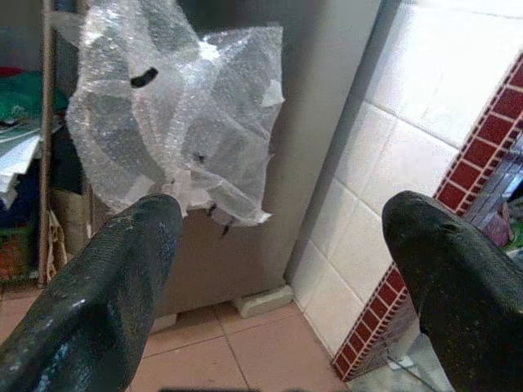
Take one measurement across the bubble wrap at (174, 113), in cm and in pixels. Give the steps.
True size ~ 35.3 cm
Edge pixels: (70, 98), (273, 128)
Size in the image = sqrt((273 - 70)**2 + (128 - 98)**2) = 205 px
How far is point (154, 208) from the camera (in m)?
0.087
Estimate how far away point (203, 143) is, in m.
0.562
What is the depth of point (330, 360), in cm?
96.9
